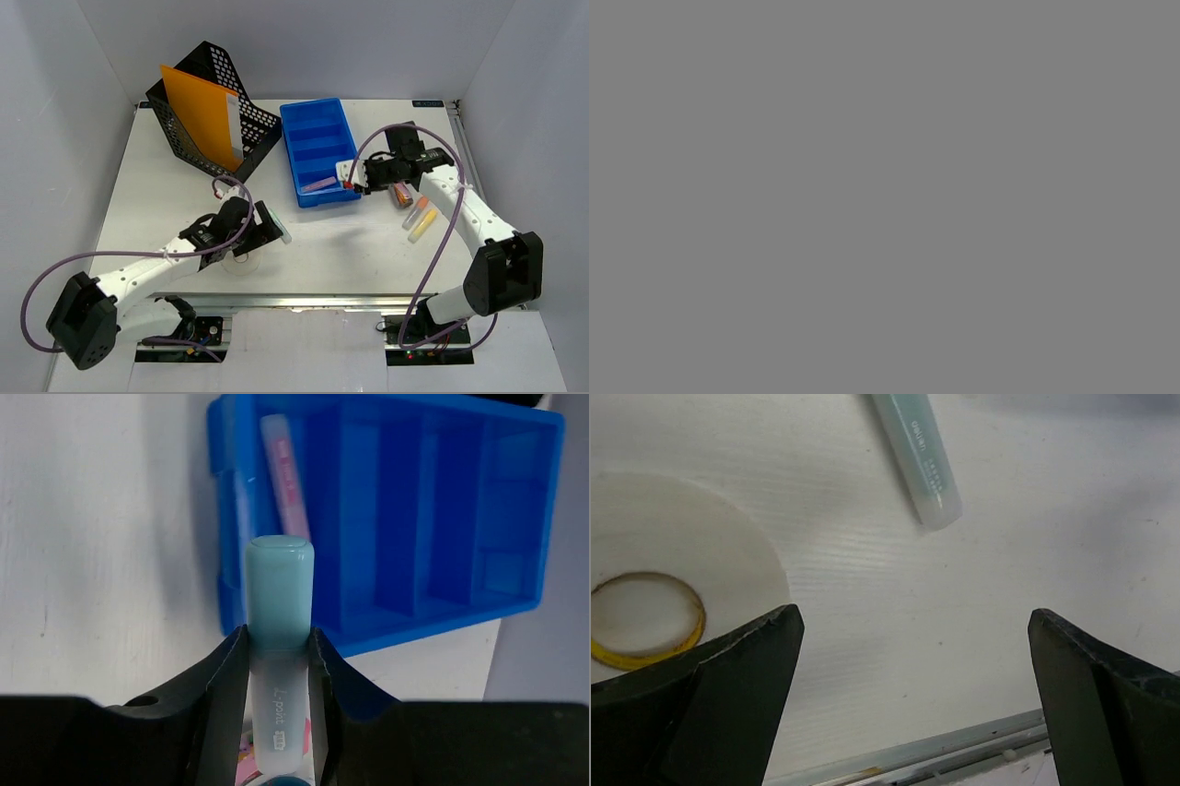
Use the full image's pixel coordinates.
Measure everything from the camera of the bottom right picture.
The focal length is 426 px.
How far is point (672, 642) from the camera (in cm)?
17.3
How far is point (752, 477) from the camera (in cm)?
17.4
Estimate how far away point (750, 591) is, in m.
0.179
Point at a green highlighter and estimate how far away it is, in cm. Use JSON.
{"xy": [904, 412], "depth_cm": 18.4}
